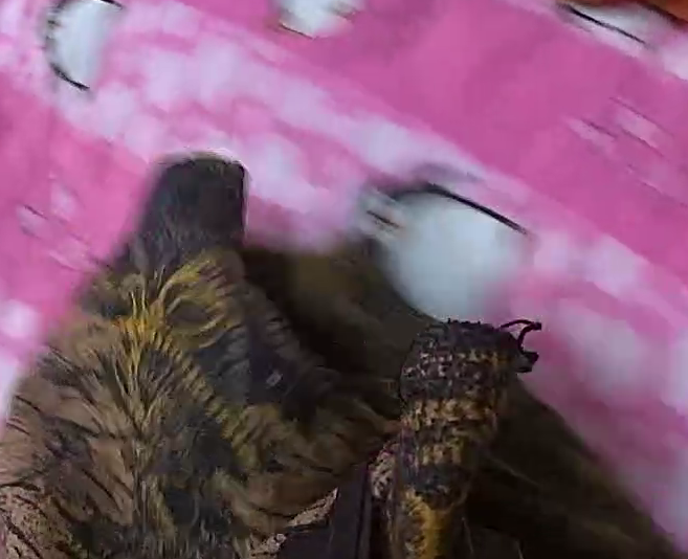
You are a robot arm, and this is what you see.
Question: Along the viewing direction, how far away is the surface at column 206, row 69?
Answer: about 0.22 m

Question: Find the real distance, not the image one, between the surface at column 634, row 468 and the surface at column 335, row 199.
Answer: about 0.12 m

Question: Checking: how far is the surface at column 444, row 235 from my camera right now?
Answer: about 0.19 m

